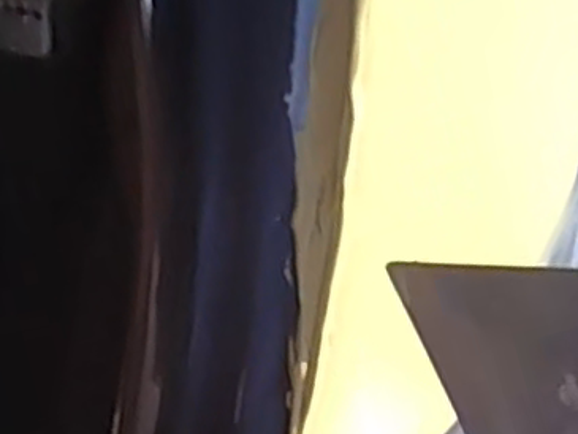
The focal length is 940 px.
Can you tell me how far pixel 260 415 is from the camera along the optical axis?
0.988 feet

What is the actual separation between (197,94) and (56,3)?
1.75 inches

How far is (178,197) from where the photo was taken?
283 mm

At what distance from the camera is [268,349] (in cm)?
29.7

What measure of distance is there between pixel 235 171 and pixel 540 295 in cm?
10.2

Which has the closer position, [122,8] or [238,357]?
[122,8]

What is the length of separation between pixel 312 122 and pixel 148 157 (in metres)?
0.048

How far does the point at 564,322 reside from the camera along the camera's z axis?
226 millimetres

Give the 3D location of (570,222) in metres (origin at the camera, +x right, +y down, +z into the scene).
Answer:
(0.120, 0.002, 0.391)

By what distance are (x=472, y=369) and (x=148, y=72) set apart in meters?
0.120

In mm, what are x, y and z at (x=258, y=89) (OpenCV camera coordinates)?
(-8, -36, 281)

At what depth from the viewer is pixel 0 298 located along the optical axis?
0.343m

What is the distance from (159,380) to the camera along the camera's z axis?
0.292 metres

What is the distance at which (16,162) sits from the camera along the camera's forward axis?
13.19 inches

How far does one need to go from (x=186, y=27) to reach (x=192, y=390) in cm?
10.8

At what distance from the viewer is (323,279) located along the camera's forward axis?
0.959ft

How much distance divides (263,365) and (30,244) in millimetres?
99

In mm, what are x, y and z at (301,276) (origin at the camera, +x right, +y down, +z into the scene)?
(4, 18, 293)

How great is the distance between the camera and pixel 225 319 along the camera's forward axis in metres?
0.293
